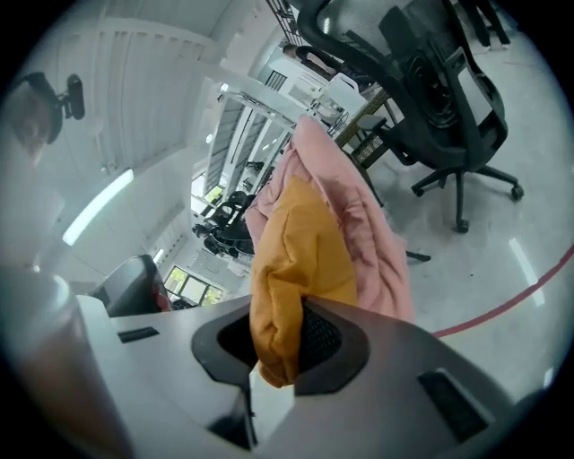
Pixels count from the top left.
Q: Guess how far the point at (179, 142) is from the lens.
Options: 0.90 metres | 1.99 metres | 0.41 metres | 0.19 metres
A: 1.99 metres
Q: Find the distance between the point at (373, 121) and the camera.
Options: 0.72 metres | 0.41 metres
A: 0.41 metres
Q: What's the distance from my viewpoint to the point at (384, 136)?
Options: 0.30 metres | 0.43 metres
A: 0.43 metres
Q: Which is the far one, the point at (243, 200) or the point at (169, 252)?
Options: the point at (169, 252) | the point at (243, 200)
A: the point at (169, 252)
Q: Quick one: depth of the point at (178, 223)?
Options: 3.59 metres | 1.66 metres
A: 3.59 metres
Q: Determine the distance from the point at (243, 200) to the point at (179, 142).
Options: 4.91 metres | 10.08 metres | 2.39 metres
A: 2.39 metres
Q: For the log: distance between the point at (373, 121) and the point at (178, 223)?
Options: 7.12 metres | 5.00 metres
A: 5.00 metres
